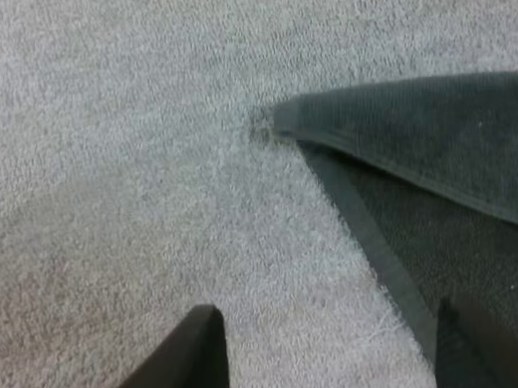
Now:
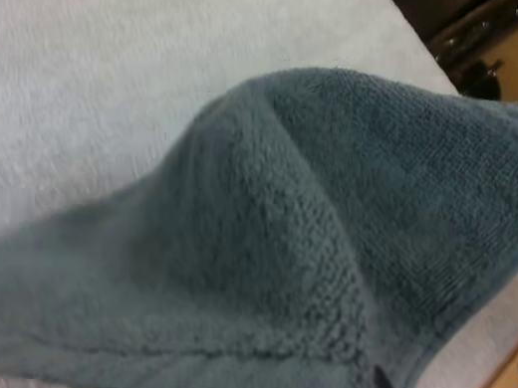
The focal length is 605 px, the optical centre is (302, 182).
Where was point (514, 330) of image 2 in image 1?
out of view
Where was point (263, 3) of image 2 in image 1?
out of view
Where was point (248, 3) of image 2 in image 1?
out of view
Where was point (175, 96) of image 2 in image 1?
out of view
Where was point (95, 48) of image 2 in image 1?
out of view
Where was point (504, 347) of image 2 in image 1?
out of view
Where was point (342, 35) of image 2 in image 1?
out of view
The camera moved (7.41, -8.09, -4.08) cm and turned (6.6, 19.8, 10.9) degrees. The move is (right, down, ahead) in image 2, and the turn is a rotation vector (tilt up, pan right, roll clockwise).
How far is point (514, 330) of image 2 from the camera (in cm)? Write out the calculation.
In image 1: out of view, so can't triangulate
Depth ~ 47.0 cm
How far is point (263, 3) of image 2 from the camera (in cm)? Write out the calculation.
In image 1: out of view, so can't triangulate
Depth ~ 48.6 cm
